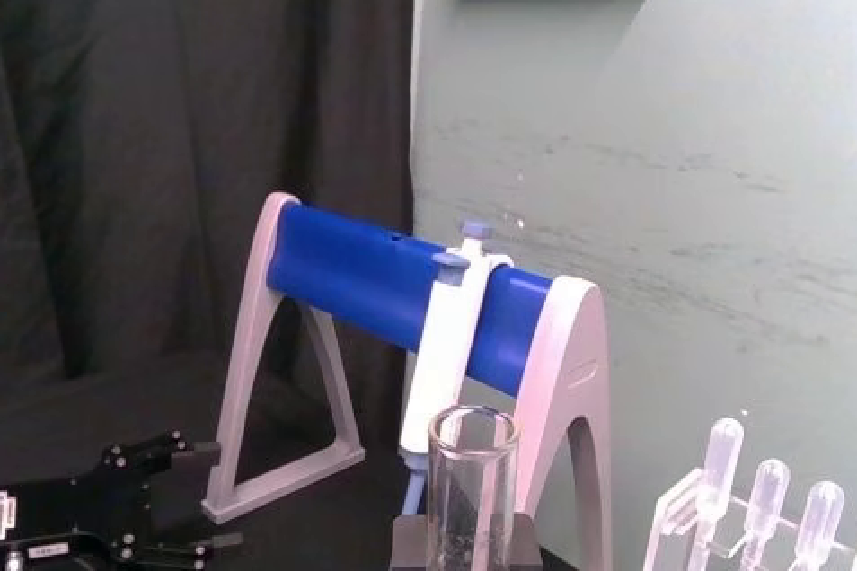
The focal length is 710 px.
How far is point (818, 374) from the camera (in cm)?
68.5
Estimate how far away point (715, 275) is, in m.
0.738
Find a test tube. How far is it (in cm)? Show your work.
Location: (471, 439)
Endpoints: (428, 544), (509, 544)
Size in the image = 509 - 428 = 81 px
True size ≈ 1.6 cm
Distance = focal length * true size / size in the image = 710 * 1.6 / 81 = 14.0 cm
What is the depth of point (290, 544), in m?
0.598
